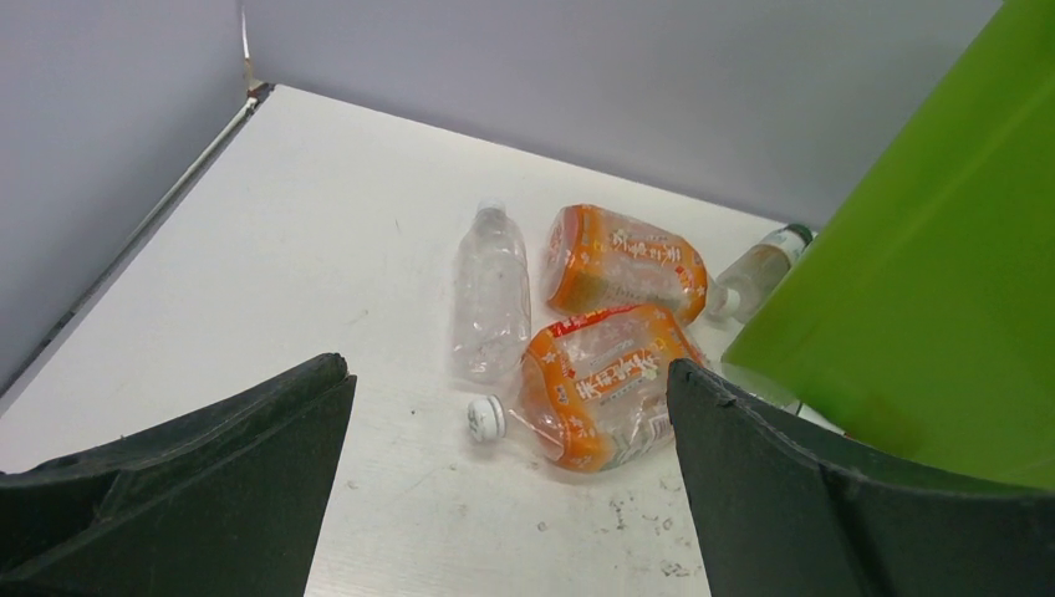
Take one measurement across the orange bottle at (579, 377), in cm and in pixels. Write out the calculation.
Real span ≈ 12.0 cm
Edge pixels: (553, 324), (621, 464)
Span in pixels = sqrt((621 - 553)^2 + (464 - 324)^2) = 156 px
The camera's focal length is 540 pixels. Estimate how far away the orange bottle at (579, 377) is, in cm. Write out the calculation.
Distance from the camera = focal length * real span / span in pixels = 540 * 12.0 / 156 = 41.5 cm
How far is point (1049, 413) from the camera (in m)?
0.341
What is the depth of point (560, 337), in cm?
43.5
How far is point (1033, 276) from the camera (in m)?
0.312
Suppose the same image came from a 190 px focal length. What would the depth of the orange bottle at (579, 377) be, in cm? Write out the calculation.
Distance from the camera = focal length * real span / span in pixels = 190 * 12.0 / 156 = 14.6 cm
